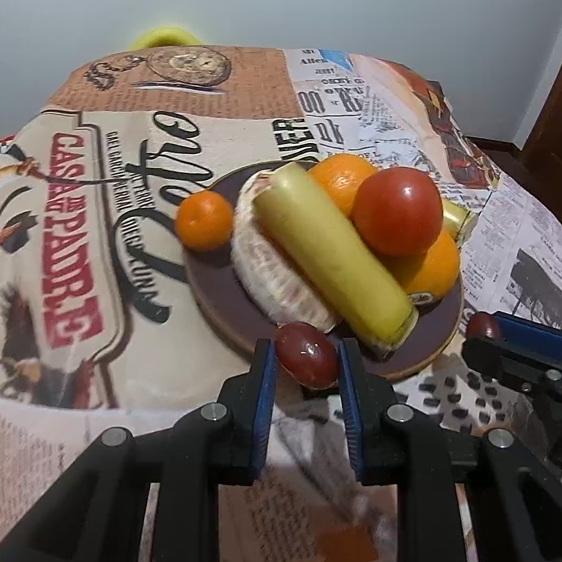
Tell me which is smaller in real life, the red tomato at [396, 214] or the dark red grape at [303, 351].
Answer:
dark red grape
Horizontally in the photo, is the path from the dark red grape to the red tomato at [396, 214] to the right or to the left?
Answer:
right
To reach where the plate at [228, 307] sits, must the dark red grape move closer to the camera or farther from the camera?
Answer:
farther
To move the plate at [228, 307] onto the spot where the red tomato at [396, 214] is, which way and how far in camera left/right, up/down and forward/back? In cm, please. Roughly is fine.
Answer:
8 to the right; 5 up; 2 back
